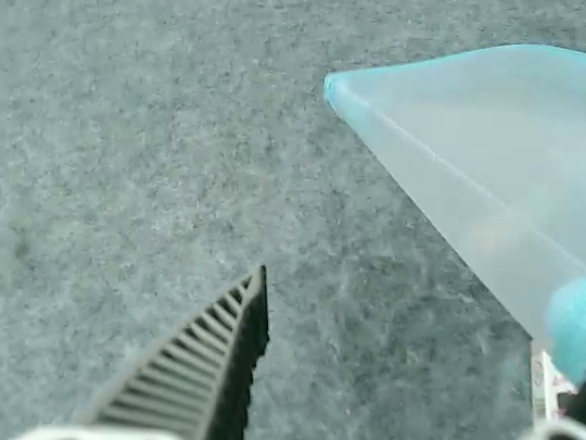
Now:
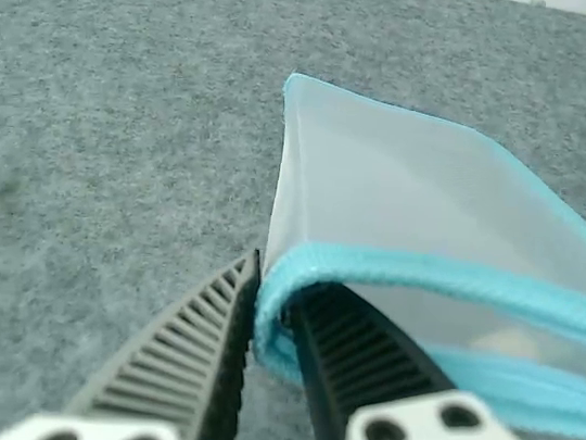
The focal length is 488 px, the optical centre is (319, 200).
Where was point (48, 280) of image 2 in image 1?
[80, 312]
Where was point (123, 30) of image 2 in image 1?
[66, 71]
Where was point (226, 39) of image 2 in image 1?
[160, 41]
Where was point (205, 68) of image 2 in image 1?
[149, 76]
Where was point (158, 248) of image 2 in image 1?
[161, 253]
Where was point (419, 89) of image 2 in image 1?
[353, 15]
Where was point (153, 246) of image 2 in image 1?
[156, 253]
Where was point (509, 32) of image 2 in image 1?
out of view
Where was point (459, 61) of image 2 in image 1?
out of view
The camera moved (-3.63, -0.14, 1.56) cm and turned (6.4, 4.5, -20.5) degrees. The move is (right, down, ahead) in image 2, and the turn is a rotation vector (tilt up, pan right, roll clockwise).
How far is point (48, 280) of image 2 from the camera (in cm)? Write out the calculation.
In image 1: (80, 312)
Lens distortion: small
Corrected for the turn = (80, 312) rotated by (-6.4, -4.5, 20.5) degrees = (-11, 271)
Parallax in x = -11 − 48 = -59 px
Pixels from centre = -11 − 319 = -330 px
Depth = (focal length × move right − pixels from centre × move ahead) / parallax = (488 × (-3.63) − (-330) × 1.56) / (-59) = (-1771.44 − (-514.8)) / (-59) = -1256.64 / (-59) = 21.3 cm
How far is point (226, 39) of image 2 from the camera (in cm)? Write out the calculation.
In image 1: (160, 41)
Lens distortion: small
Corrected for the turn = (160, 41) rotated by (-6.4, -4.5, 20.5) degrees = (180, 44)
Parallax in x = 180 − 226 = -46 px
Pixels from centre = 180 − 319 = -139 px
Depth = (focal length × move right − pixels from centre × move ahead) / parallax = (488 × (-3.63) − (-139) × 1.56) / (-46) = (-1771.44 − (-216.84)) / (-46) = -1554.6 / (-46) = 33.8 cm
